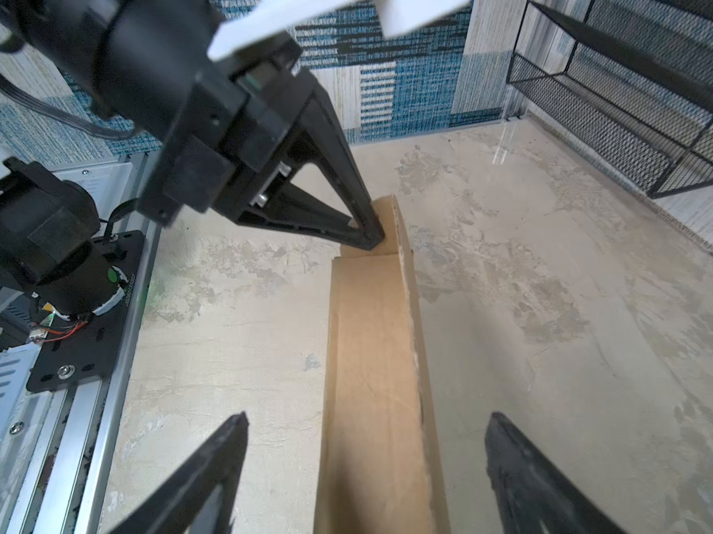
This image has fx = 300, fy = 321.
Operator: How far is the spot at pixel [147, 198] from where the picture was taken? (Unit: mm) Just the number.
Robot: 112
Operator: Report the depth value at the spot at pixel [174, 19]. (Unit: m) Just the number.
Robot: 0.109
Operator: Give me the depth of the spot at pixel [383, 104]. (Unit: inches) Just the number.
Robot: 24.1
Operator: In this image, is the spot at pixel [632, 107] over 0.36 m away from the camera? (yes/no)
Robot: Yes
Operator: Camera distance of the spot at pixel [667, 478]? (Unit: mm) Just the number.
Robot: 240
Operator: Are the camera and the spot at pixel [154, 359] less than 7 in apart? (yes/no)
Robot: No
